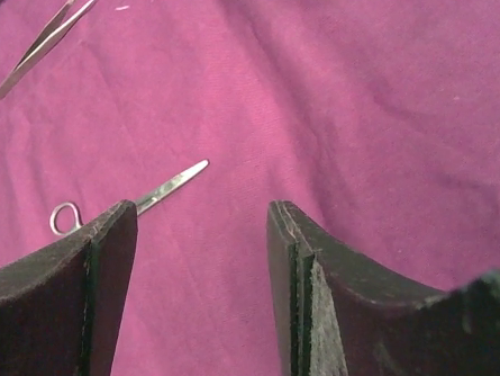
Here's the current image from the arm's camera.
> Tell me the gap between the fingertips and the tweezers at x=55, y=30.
24.8 centimeters
